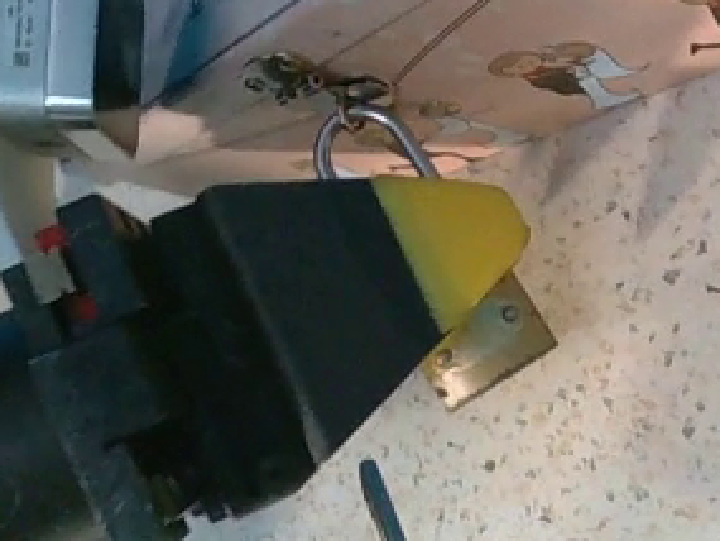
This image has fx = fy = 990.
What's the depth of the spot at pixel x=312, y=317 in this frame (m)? 0.20 m.
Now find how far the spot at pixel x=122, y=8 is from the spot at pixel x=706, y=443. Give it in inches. 6 in.
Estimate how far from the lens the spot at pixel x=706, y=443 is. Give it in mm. 200 mm.
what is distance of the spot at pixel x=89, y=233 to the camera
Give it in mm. 187 mm.
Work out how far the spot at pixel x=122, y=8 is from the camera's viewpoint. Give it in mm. 228 mm.
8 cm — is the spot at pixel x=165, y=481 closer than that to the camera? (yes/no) No.
